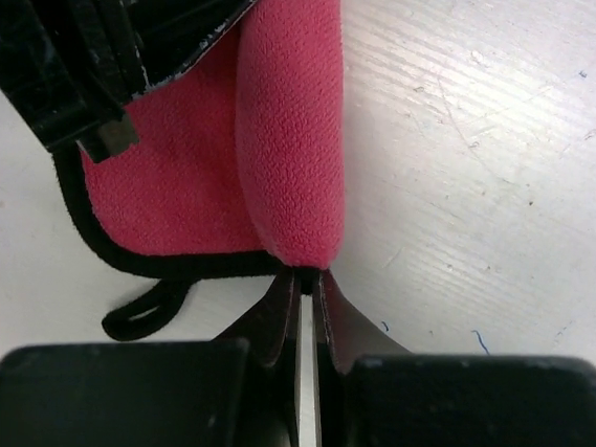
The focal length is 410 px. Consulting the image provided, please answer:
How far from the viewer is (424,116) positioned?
15.3cm

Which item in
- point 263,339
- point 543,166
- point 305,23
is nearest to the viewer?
point 263,339

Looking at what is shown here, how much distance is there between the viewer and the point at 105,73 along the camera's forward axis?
86mm

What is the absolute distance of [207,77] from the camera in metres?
0.146

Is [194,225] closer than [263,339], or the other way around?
[263,339]

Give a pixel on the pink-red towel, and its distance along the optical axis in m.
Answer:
(287, 146), 0.131 m

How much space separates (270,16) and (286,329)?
0.093 m

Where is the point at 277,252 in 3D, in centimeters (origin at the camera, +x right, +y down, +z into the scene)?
(-0.7, 1.0, 14.3)

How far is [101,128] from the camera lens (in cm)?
7.7

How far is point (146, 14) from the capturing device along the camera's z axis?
0.316 feet

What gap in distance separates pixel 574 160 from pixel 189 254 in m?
0.152

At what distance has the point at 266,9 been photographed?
0.124 meters

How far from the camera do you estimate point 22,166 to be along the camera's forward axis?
17.8cm

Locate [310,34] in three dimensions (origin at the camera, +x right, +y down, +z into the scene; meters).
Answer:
(0.004, -0.059, 0.127)

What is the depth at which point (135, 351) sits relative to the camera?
0.035 meters

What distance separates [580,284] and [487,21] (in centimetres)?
11.0

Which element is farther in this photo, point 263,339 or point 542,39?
point 542,39

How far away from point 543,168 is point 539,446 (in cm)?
15.0
